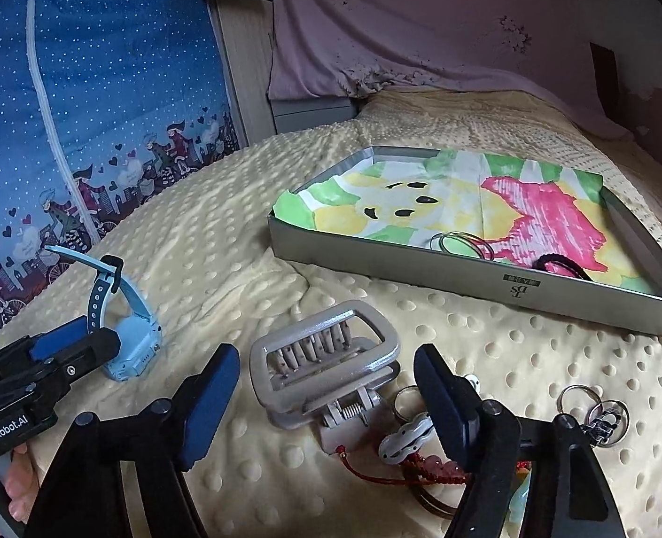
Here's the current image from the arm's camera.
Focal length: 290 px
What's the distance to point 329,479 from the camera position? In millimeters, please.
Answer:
91 mm
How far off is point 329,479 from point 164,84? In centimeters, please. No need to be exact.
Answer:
106 cm
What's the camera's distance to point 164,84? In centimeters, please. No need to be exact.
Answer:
68 cm
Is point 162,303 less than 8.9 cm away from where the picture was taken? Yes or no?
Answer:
no
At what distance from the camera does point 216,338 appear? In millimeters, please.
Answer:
161 mm
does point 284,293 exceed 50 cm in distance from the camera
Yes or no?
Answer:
no
